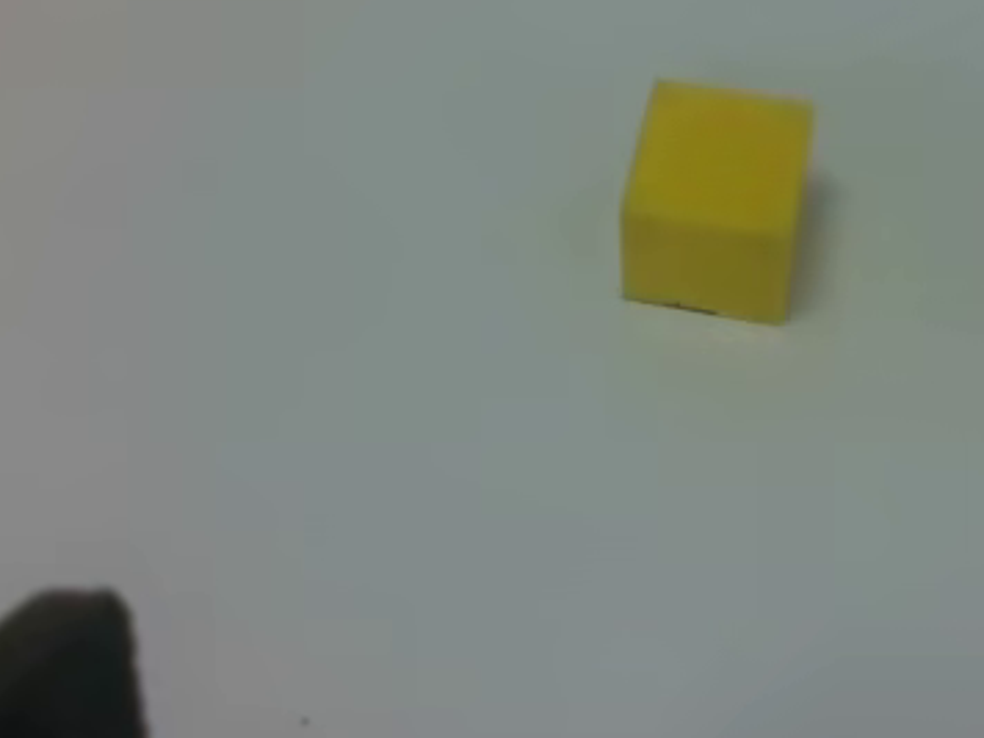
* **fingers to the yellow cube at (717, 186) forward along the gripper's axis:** 26.4 cm.
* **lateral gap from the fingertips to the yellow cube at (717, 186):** Right 1.8 cm.
